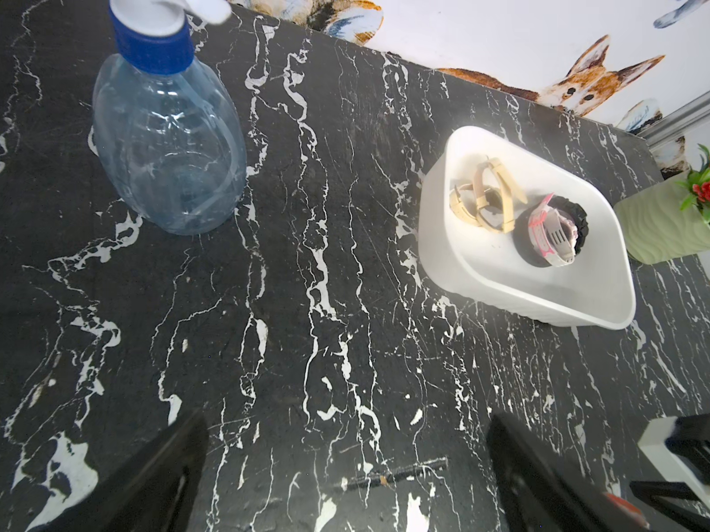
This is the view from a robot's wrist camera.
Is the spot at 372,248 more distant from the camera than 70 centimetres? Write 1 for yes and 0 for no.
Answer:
0
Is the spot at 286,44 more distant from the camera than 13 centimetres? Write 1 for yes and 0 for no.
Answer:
1
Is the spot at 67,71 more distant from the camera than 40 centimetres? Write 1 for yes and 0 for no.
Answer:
0
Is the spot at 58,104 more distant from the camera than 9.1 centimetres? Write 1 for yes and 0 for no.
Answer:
1
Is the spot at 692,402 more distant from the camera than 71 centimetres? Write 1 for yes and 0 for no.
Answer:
0
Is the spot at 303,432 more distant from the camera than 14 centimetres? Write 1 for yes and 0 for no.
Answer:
1
